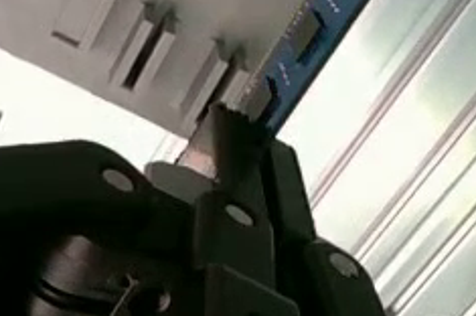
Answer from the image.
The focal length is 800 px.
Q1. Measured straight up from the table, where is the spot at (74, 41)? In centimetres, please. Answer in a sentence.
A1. It's 1.6 cm up.

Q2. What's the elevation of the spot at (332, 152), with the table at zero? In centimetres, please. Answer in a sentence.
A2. It's 0.0 cm up.

